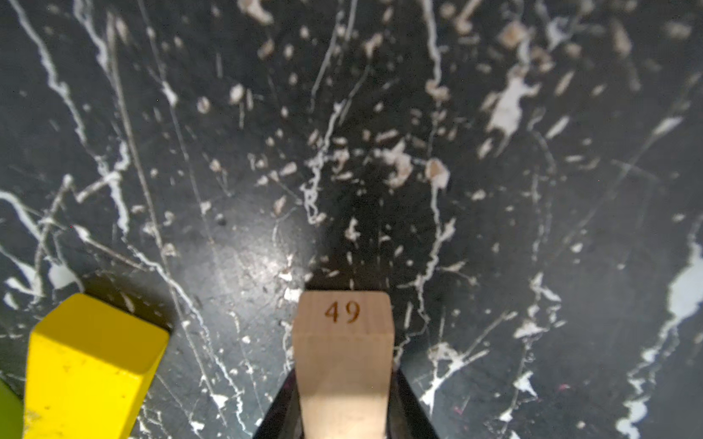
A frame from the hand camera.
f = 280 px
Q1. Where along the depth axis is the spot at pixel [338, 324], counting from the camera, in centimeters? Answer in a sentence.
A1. Along the camera's viewing axis, the spot at pixel [338, 324] is 7.1cm out.

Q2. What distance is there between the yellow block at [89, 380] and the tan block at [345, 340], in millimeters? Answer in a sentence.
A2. A straight line from the yellow block at [89, 380] to the tan block at [345, 340] would be 76mm long.

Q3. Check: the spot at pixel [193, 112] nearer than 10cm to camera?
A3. Yes

